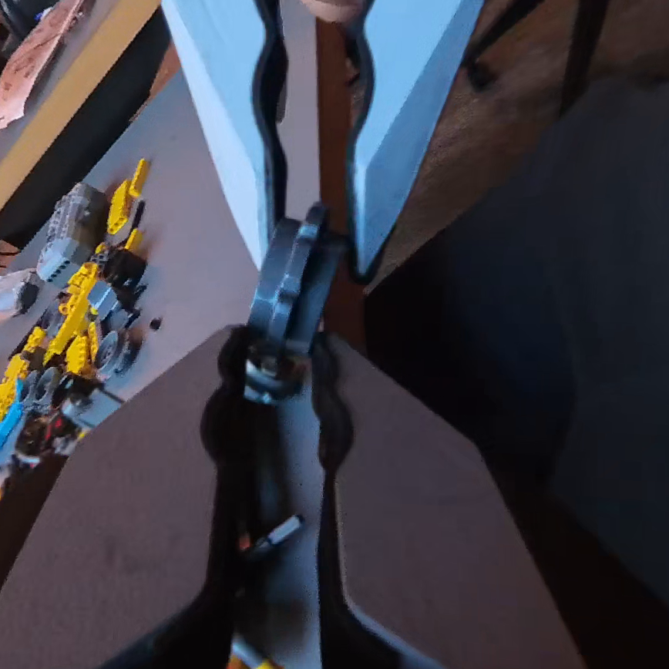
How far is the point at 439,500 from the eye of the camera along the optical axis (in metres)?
0.09

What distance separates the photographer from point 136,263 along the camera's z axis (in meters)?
0.46

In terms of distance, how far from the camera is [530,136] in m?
1.26

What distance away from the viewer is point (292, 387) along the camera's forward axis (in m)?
0.14

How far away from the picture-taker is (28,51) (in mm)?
734

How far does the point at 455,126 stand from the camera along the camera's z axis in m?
1.43

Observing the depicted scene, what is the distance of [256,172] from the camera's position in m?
0.14

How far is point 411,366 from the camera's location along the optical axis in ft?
1.37
